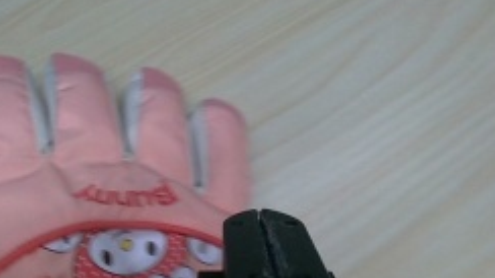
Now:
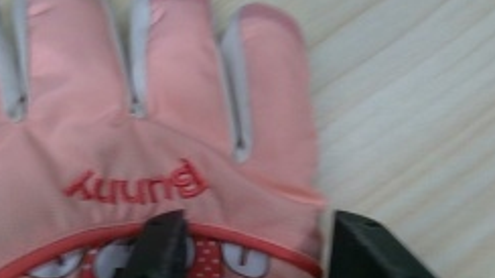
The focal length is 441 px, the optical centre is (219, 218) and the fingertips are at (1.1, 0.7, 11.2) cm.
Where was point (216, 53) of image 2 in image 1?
[185, 126]
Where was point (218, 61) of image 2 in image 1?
[187, 131]
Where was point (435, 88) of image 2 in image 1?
[330, 163]
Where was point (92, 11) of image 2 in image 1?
[99, 90]
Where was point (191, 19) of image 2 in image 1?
[170, 102]
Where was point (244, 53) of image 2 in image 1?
[206, 128]
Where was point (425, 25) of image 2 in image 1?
[326, 122]
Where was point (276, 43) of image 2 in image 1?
[227, 124]
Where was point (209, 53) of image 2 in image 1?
[181, 125]
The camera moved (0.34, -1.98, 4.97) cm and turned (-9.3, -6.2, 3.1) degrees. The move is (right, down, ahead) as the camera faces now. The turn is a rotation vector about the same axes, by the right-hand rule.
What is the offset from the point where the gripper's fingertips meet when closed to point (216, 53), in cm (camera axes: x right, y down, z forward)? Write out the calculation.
Same point in image 1: (185, 126)
Lens distortion: small
With the camera's turn undone = (185, 126) rotated by (9.3, 6.2, -3.1) degrees = (225, 49)
Disparity in x = 225 - 216 = 9 px, too small to triangulate
Depth by eye ≈ 12.1 cm
Right of the camera = (x - centre x) * depth / focal length = (216 - 219) * 12.1 / 441 = -0.1 cm
Down from the camera = (y - centre y) * depth / focal length = (53 - 218) * 12.1 / 441 = -4.5 cm
From the fingertips = (right, down, depth) - fingertips = (-0.1, -4.5, 12.1) - (1.1, 0.7, 11.2) = (-1.2, -5.2, 0.9) cm
Would the fingertips close on that exact spot? no
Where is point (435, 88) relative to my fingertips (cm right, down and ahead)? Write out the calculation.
Same point in image 1: (330, 163)
Lens distortion: small
With the camera's turn undone = (330, 163) rotated by (9.3, 6.2, -3.1) degrees = (382, 77)
Disparity in x = 382 - 435 = -53 px
Pixels from centre = 382 - 219 = 163 px
Depth = (focal length * move right - pixels from centre * move ahead) / disparity = (441 * 0.34 - 163 * 4.97) / (-53) = (149.94 - 810.11) / (-53) = -660.17 / (-53) = 12.5 cm
Right of the camera = (x - centre x) * depth / focal length = (435 - 219) * 12.5 / 441 = 6.1 cm
Down from the camera = (y - centre y) * depth / focal length = (88 - 218) * 12.5 / 441 = -3.7 cm
From the fingertips = (right, down, depth) - fingertips = (6.1, -3.7, 12.5) - (1.1, 0.7, 11.2) = (5.0, -4.4, 1.3) cm
Would the fingertips close on that exact spot? no
